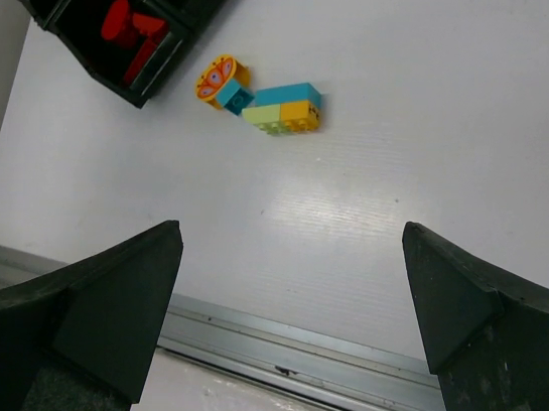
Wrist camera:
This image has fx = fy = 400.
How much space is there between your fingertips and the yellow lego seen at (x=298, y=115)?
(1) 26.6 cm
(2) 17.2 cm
(1) 26.6 cm
